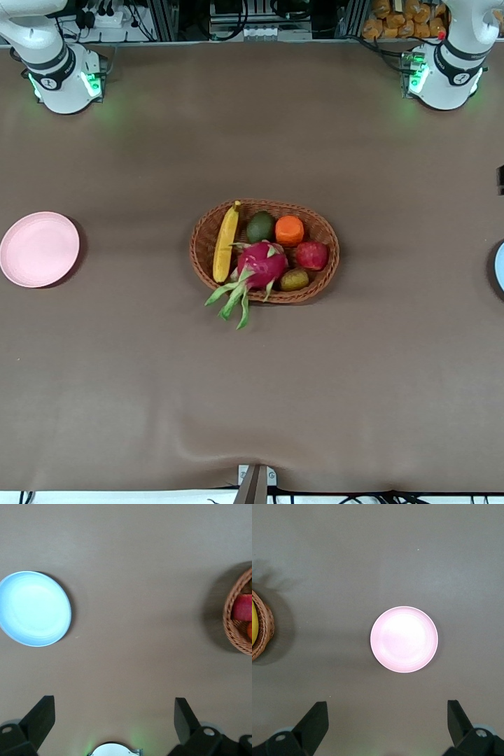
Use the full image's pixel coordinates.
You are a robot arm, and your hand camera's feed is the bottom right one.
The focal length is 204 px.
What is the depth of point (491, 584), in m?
0.584
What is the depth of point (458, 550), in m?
0.574
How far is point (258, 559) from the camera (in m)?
0.596
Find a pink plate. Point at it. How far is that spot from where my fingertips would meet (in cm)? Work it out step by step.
Where the fingertips would meet: at (388, 704), depth ~ 16.4 cm
Pink plate: at (404, 639), depth ~ 60.8 cm
Forward = object depth - fingertip depth = 60.8 - 16.4 = 44.4 cm
Right of the fingertips ~ 2.2 cm
Down from the fingertips ~ -3.3 cm
Distance = sqrt(forward**2 + right**2 + down**2) = sqrt(44.4**2 + 2.2**2 + (-3.3)**2) = 44.6 cm
